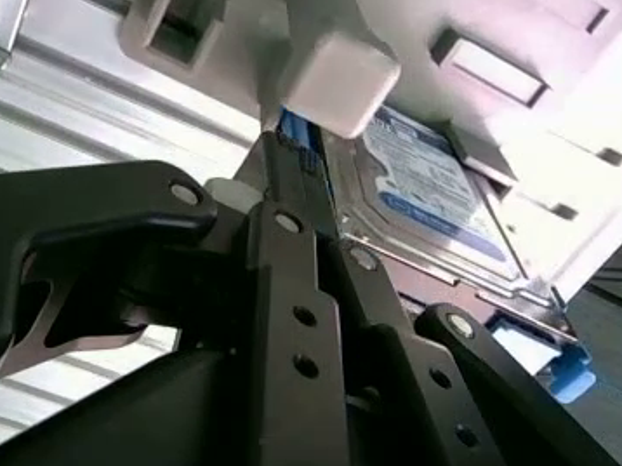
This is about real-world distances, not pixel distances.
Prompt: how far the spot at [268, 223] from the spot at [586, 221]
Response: 0.347 metres

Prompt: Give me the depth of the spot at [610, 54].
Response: 0.364 metres

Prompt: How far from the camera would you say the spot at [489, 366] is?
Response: 0.115 metres

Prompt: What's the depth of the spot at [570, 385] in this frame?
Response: 0.254 metres

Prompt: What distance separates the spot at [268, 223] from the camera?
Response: 0.117 metres

